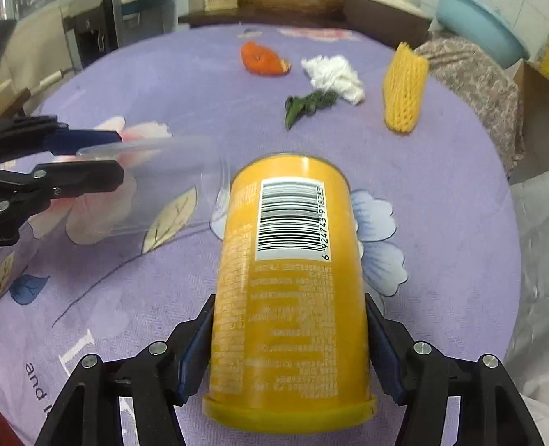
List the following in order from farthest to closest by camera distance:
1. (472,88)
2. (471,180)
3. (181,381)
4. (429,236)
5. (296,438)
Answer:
(472,88) → (471,180) → (429,236) → (296,438) → (181,381)

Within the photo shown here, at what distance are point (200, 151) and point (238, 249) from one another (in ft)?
0.464

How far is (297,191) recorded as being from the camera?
0.103 m

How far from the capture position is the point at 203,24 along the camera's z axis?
66.2 centimetres

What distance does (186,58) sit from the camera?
12.09 inches

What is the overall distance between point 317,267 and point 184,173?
14.9 centimetres

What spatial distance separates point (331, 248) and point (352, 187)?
11.7 cm

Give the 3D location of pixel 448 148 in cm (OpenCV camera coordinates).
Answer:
(19.1, -8.5, 22.4)

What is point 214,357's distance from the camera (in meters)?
0.081

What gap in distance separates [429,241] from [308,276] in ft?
0.452

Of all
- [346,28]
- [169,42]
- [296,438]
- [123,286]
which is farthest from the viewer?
[346,28]

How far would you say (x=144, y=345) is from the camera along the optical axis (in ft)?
0.401

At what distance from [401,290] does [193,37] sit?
51.5 cm

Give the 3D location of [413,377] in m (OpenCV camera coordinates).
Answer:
(0.042, 0.047, 0.058)

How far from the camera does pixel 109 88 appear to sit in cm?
27.6

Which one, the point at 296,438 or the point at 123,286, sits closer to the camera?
the point at 296,438

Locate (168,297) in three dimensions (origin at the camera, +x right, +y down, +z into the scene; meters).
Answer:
(-0.065, 0.044, 0.140)

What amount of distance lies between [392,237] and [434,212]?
0.179 ft

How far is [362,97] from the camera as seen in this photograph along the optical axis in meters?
0.259

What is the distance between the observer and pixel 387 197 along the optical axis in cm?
19.0

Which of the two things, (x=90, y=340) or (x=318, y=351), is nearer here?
(x=318, y=351)

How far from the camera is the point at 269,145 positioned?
21.5 cm
